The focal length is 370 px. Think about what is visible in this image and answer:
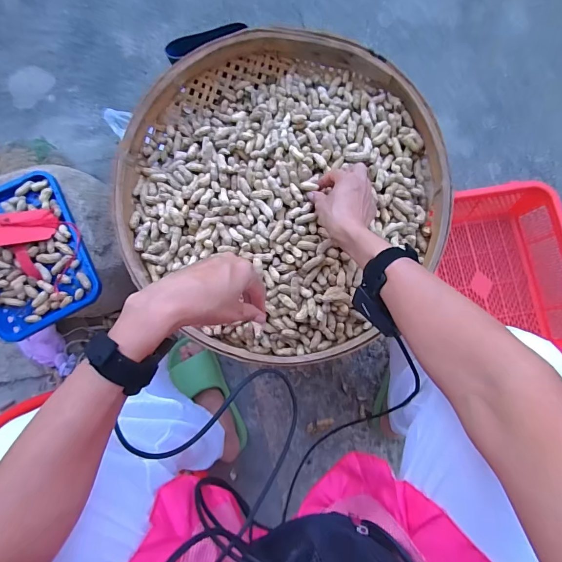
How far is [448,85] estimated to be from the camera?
1.056 m

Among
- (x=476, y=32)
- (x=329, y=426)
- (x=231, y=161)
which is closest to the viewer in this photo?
(x=231, y=161)

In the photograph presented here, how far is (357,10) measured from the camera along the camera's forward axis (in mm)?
1141

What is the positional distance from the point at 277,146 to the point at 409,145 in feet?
0.702

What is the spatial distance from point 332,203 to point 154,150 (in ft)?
1.105

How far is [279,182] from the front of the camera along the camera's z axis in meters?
0.581

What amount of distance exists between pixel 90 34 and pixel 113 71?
5.86 inches

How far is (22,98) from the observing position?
1.001 m

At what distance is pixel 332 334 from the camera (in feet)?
1.830

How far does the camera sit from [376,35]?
1.112m

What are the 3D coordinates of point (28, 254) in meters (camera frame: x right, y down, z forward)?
(-0.405, -0.042, 0.599)

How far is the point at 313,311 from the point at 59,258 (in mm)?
422

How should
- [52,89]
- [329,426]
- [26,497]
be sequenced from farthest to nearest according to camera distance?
[52,89]
[329,426]
[26,497]

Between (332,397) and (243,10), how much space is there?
1124 millimetres

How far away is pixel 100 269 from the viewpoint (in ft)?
2.091

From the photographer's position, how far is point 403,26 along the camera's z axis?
1121 millimetres

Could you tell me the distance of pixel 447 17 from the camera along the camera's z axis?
1145 millimetres

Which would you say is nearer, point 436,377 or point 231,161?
point 436,377

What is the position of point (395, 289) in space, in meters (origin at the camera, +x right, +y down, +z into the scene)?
(0.113, 0.008, 0.368)

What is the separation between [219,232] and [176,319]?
0.919 feet

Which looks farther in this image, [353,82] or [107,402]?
[353,82]

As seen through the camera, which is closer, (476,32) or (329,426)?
(329,426)

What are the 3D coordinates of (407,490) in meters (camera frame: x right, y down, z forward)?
(0.131, 0.216, 0.386)
